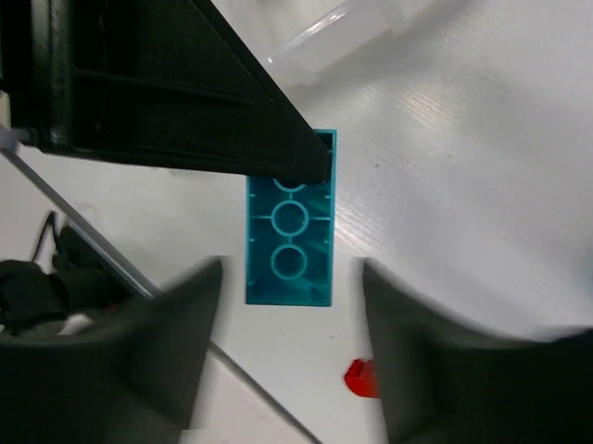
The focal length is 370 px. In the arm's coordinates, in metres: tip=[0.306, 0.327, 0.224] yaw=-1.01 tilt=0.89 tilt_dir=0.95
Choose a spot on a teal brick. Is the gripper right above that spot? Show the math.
Teal brick: pixel (289, 231)
Going straight down, the gripper lands at: (290, 265)
Offset right in the picture ≈ 0.006 m
Offset up in the picture ≈ 0.015 m
Picture right, in the arm's axes = (cos(yaw), sin(yaw)) = (cos(-1.01), sin(-1.01)) = (0.532, -0.847)
Picture up, in the arm's axes = (-sin(yaw), cos(yaw)) = (0.847, 0.532)
Move = offset right × picture right + offset up × picture up = 0.006 × (0.532, -0.847) + 0.015 × (0.847, 0.532) = (0.016, 0.003) m
New position = tip + move = (0.306, 0.327) + (0.016, 0.003) = (0.322, 0.330) m
Distance to move = √(0.016² + 0.003²) = 0.016 m
Lined up (within 0.02 m)? 0.016 < 0.02, so yes
